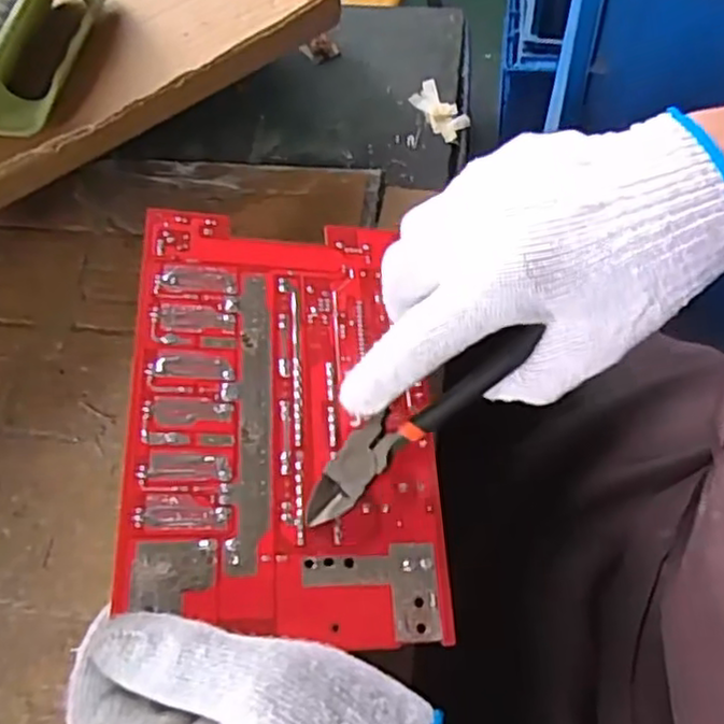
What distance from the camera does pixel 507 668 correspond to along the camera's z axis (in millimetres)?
420

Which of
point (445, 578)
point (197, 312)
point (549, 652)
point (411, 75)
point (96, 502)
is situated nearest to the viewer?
point (445, 578)

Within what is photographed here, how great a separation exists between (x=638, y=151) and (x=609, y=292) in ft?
0.180

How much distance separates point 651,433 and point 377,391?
26.7 centimetres

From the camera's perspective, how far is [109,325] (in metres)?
0.407

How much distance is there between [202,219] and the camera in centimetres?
35.2

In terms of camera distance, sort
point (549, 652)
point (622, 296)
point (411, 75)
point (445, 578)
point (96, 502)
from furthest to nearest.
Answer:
point (411, 75) → point (549, 652) → point (96, 502) → point (445, 578) → point (622, 296)

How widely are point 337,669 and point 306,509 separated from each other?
2.59 inches

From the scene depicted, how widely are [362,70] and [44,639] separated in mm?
374

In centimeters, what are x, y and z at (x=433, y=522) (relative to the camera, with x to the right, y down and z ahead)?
(3.1, 6.8, 30.5)

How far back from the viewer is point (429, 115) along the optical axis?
1.502 feet

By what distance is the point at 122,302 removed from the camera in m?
0.412

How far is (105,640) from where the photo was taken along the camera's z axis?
0.245 m

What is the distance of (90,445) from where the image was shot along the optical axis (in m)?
0.375

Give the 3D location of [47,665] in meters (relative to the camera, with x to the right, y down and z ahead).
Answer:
(-0.138, 0.134, 0.328)

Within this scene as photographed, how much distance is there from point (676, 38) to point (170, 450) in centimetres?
47.4

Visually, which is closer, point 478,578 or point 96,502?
point 96,502

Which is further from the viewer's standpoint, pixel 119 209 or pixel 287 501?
pixel 119 209

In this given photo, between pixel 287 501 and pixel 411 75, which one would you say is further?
pixel 411 75

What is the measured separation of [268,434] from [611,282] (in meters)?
0.151

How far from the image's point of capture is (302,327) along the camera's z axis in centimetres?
33.7

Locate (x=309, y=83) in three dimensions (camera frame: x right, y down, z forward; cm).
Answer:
(-3.3, -18.1, 47.6)

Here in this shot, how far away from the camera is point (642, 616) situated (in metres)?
0.388
